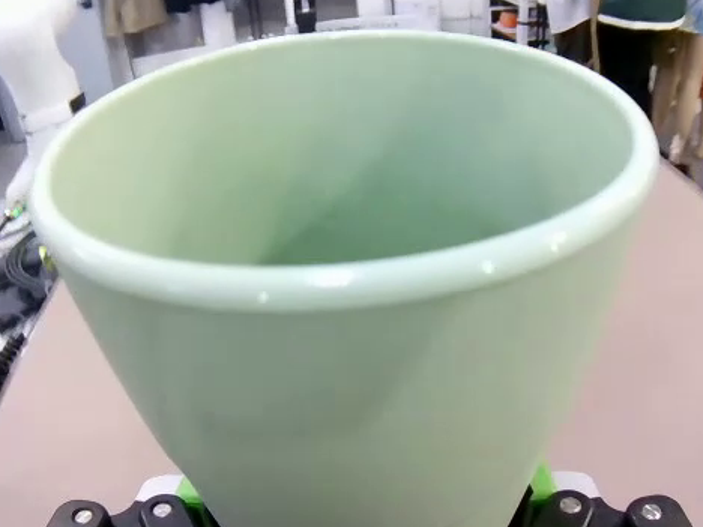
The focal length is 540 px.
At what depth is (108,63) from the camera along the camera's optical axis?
3344 mm

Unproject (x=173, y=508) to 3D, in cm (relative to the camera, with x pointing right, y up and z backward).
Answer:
(-3.7, -5.1, -10.1)

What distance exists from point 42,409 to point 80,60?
12.257 feet

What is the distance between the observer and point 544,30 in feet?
8.267

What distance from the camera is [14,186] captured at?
0.766 m

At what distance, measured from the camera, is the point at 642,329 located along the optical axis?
315mm

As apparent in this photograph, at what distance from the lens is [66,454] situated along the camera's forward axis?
0.276 m

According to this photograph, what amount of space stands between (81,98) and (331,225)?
2.591 feet

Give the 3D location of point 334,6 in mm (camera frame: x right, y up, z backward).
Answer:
(-130, 1847, -3617)

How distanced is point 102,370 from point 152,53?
3960 millimetres

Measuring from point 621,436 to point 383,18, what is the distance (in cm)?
392.1

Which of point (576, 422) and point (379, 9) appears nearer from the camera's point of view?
point (576, 422)

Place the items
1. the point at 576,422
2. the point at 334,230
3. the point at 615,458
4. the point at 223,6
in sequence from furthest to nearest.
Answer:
the point at 223,6, the point at 576,422, the point at 615,458, the point at 334,230

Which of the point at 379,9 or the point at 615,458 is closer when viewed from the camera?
the point at 615,458

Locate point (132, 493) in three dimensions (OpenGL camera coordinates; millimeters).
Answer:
(-116, -121, -254)

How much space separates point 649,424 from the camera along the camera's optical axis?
0.256m

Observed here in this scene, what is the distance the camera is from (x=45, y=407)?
30.6cm

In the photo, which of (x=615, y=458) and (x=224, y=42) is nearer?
(x=615, y=458)

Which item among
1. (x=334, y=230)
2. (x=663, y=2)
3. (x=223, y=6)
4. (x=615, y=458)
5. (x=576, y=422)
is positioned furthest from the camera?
(x=223, y=6)

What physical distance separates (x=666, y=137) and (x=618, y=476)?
7.140ft

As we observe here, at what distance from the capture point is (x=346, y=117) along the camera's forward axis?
121 mm

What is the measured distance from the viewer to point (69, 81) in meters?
0.725

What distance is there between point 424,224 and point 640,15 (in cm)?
177.7
